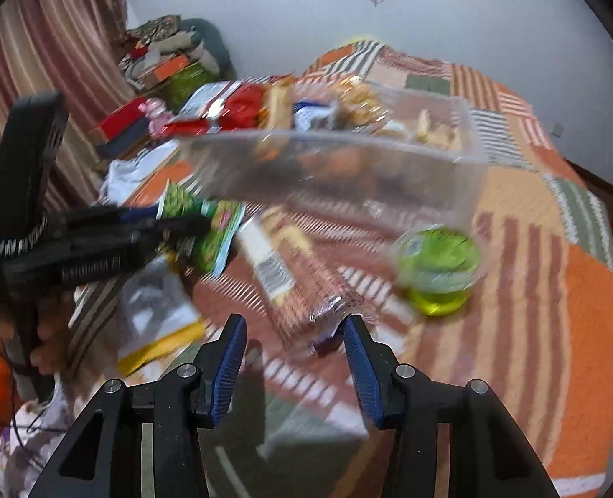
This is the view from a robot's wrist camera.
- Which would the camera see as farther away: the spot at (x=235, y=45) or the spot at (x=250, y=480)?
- the spot at (x=235, y=45)
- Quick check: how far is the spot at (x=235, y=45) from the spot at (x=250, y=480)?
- 1942 mm
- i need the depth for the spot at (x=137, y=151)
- 888 mm
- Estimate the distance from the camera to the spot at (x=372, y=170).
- 149 mm
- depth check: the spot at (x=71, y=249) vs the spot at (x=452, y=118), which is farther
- the spot at (x=452, y=118)
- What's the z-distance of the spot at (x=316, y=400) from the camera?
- 108 mm
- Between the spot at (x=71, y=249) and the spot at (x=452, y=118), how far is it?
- 303 mm
